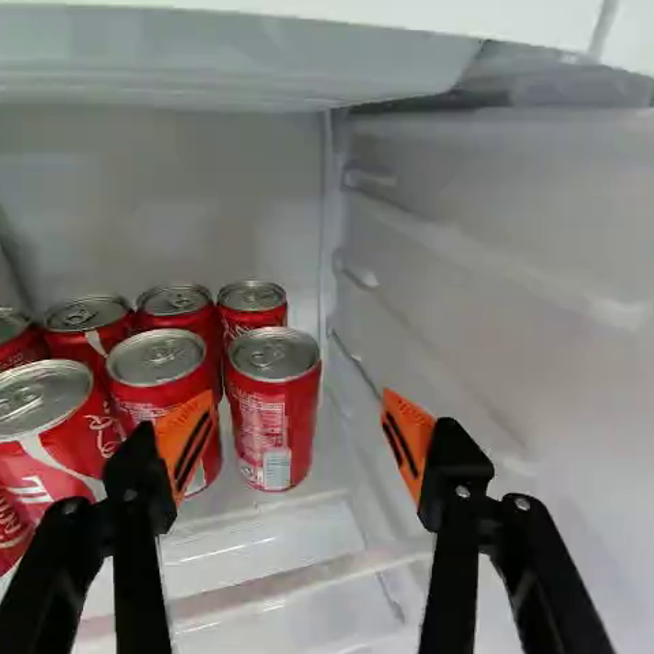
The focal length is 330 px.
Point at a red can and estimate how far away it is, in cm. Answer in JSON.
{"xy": [274, 361], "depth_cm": 18.7}
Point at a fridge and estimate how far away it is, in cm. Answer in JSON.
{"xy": [473, 187], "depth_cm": 17.5}
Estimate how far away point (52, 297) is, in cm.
32.3
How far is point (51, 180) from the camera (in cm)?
28.0
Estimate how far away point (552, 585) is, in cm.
8.7
